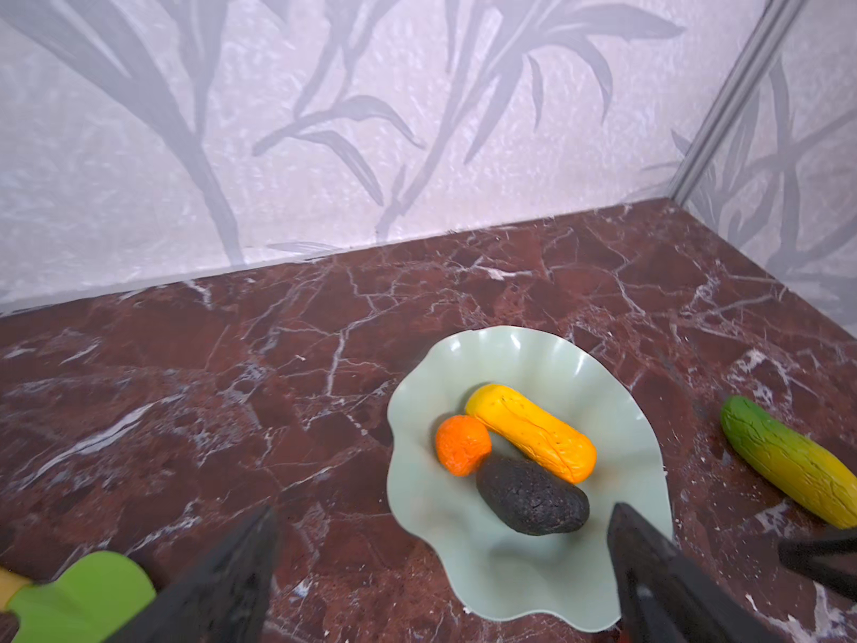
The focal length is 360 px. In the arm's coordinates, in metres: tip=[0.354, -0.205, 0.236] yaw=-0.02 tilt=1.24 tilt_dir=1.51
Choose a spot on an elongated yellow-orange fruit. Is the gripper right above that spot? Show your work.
Elongated yellow-orange fruit: at (542, 436)
Going straight down, the gripper lands at: (409, 637)
Error right in the picture ~ 0.110 m
Error up in the picture ~ 0.123 m
Picture right, in the arm's axes = (cos(yaw), sin(yaw)) = (cos(-0.02), sin(-0.02)) = (1.000, -0.020)
Picture up, in the arm's axes = (-sin(yaw), cos(yaw)) = (0.020, 1.000)
Move = error right * picture right + error up * picture up = 0.110 * (1.000, -0.020) + 0.123 * (0.020, 1.000) = (0.112, 0.121) m
Goal = tip + move = (0.354, -0.205) + (0.112, 0.121) = (0.466, -0.084) m
Length of the move = sqrt(0.112**2 + 0.121**2) = 0.165 m
Lined up (within 0.02 m)? 0.165 >= 0.02, so no
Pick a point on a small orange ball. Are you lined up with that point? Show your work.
Small orange ball: at (464, 440)
Going straight down, the gripper lands at: (409, 637)
Error right in the picture ~ 0.039 m
Error up in the picture ~ 0.117 m
Picture right, in the arm's axes = (cos(yaw), sin(yaw)) = (cos(-0.02), sin(-0.02)) = (1.000, -0.020)
Picture up, in the arm's axes = (-sin(yaw), cos(yaw)) = (0.020, 1.000)
Move = error right * picture right + error up * picture up = 0.039 * (1.000, -0.020) + 0.117 * (0.020, 1.000) = (0.041, 0.116) m
Goal = tip + move = (0.354, -0.205) + (0.041, 0.116) = (0.395, -0.089) m
Length of the move = sqrt(0.041**2 + 0.116**2) = 0.123 m
Lined up (within 0.02 m)? 0.123 >= 0.02, so no
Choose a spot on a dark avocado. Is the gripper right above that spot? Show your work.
Dark avocado: at (532, 499)
Going straight down, the gripper lands at: (409, 637)
Error right in the picture ~ 0.089 m
Error up in the picture ~ 0.072 m
Picture right, in the arm's axes = (cos(yaw), sin(yaw)) = (cos(-0.02), sin(-0.02)) = (1.000, -0.020)
Picture up, in the arm's axes = (-sin(yaw), cos(yaw)) = (0.020, 1.000)
Move = error right * picture right + error up * picture up = 0.089 * (1.000, -0.020) + 0.072 * (0.020, 1.000) = (0.090, 0.070) m
Goal = tip + move = (0.354, -0.205) + (0.090, 0.070) = (0.444, -0.135) m
Length of the move = sqrt(0.090**2 + 0.070**2) = 0.114 m
Lined up (within 0.02 m)? 0.114 >= 0.02, so no
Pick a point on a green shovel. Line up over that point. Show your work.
Green shovel: at (71, 610)
Going straight down, the gripper lands at: (409, 637)
Error right in the picture ~ -0.230 m
Error up in the picture ~ 0.015 m
Picture right, in the arm's axes = (cos(yaw), sin(yaw)) = (cos(-0.02), sin(-0.02)) = (1.000, -0.020)
Picture up, in the arm's axes = (-sin(yaw), cos(yaw)) = (0.020, 1.000)
Move = error right * picture right + error up * picture up = -0.230 * (1.000, -0.020) + 0.015 * (0.020, 1.000) = (-0.230, 0.020) m
Goal = tip + move = (0.354, -0.205) + (-0.230, 0.020) = (0.124, -0.185) m
Length of the move = sqrt((-0.230)**2 + 0.020**2) = 0.231 m
Lined up already (within 0.02 m)? 0.231 >= 0.02, so no
